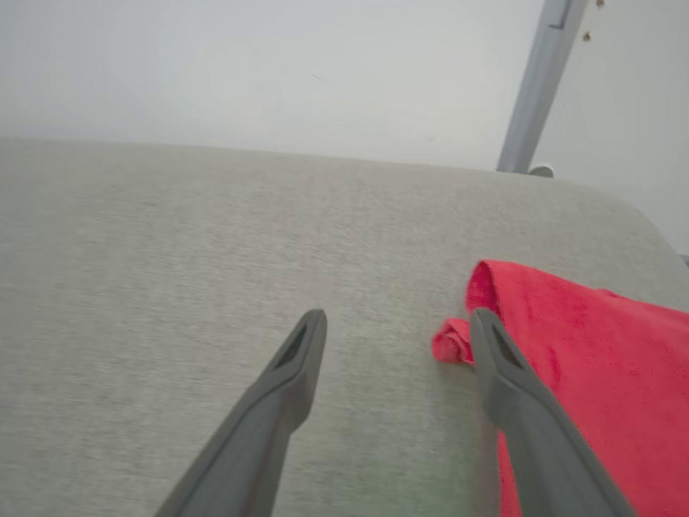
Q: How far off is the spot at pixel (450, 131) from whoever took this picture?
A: 0.485 meters
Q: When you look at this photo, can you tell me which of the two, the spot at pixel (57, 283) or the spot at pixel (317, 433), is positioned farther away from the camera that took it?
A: the spot at pixel (57, 283)
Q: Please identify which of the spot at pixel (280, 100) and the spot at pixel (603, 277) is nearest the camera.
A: the spot at pixel (603, 277)
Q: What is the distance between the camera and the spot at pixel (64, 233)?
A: 0.266 meters
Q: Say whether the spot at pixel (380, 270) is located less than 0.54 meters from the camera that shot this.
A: yep
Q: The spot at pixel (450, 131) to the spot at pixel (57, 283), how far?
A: 0.455 meters
